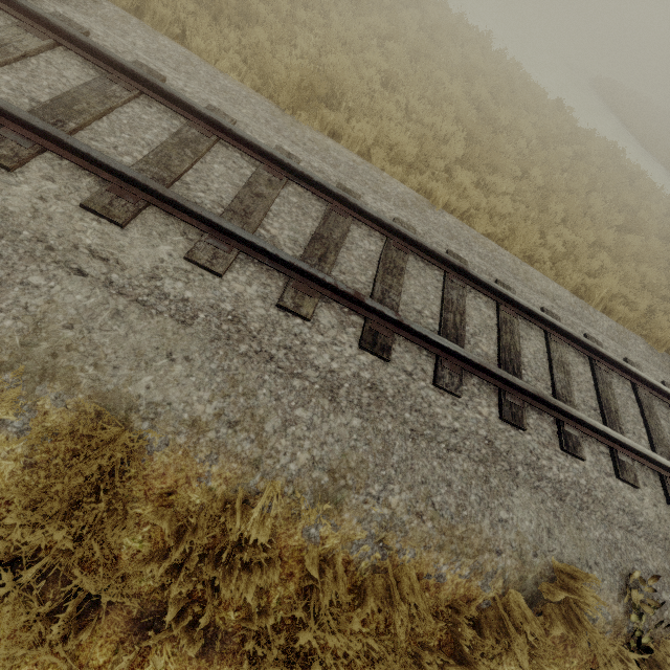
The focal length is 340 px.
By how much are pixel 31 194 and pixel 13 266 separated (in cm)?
71

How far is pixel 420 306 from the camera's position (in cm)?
444

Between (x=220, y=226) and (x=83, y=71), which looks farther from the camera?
(x=83, y=71)

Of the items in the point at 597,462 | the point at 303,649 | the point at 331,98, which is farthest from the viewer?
the point at 331,98

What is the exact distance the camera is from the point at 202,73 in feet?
16.8

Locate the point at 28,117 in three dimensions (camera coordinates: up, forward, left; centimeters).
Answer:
(198, 305, 279)

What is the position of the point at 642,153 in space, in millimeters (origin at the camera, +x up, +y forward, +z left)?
(12301, 22688, -20809)

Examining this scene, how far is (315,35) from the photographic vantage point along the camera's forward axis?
27.2 ft

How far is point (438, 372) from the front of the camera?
12.9 ft

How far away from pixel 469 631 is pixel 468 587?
1.20 feet

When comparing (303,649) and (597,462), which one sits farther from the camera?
(597,462)

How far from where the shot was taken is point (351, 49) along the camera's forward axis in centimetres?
879

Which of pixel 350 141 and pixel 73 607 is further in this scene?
pixel 350 141

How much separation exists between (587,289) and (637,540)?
5286 millimetres

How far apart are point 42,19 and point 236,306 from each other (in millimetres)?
4022

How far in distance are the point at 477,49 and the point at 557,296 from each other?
44.1 ft

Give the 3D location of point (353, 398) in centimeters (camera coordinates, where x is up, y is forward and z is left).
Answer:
(-66, 350, -19)

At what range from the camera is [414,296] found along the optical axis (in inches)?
176

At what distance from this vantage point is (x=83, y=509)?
7.66 feet

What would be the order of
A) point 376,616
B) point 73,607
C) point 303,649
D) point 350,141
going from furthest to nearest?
point 350,141 > point 376,616 > point 303,649 > point 73,607

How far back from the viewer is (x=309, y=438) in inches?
123
